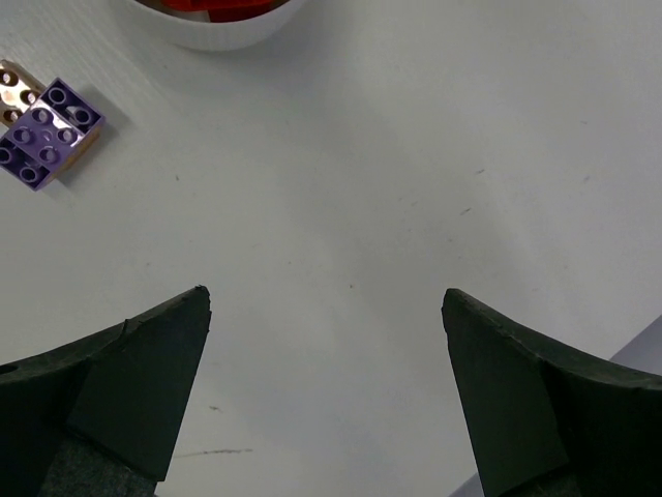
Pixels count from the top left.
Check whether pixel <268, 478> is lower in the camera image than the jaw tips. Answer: yes
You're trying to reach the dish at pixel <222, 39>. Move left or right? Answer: left
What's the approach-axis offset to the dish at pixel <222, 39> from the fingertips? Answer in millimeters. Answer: about 147 mm
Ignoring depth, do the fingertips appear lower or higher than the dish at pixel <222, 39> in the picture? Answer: lower
